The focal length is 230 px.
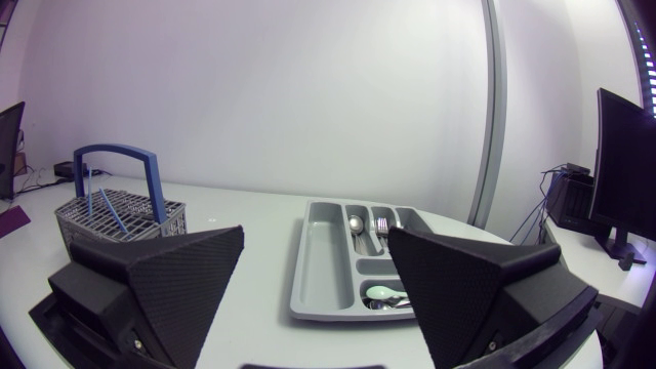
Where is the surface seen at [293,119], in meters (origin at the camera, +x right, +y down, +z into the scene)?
(-0.084, -0.180, 0.769)

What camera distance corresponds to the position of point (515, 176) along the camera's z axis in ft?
2.688

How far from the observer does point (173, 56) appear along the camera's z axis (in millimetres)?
693

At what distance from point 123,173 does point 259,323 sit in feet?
3.264

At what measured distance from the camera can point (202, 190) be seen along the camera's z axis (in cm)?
75.2

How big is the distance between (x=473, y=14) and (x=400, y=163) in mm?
768

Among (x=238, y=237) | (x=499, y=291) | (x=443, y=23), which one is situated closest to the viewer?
(x=499, y=291)

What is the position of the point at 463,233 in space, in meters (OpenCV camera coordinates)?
(0.412, 0.172, 0.555)

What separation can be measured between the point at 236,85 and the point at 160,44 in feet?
1.374

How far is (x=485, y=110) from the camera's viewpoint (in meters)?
0.769

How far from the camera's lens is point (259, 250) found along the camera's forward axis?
17.15 inches

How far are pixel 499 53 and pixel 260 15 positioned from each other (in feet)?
2.661

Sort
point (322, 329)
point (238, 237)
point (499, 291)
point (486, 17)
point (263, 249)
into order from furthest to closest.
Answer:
point (486, 17), point (263, 249), point (322, 329), point (238, 237), point (499, 291)

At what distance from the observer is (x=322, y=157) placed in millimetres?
800

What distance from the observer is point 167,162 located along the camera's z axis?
78.7cm

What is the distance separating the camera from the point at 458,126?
0.784m

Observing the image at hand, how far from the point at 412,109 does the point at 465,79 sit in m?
0.290

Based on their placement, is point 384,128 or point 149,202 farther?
point 384,128

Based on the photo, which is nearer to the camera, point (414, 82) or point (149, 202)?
point (149, 202)

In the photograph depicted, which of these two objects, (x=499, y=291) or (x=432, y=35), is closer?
(x=499, y=291)

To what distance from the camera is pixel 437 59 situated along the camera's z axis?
0.726 meters

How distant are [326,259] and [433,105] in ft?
2.220

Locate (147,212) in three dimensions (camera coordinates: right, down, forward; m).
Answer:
(-0.249, 0.058, 0.268)
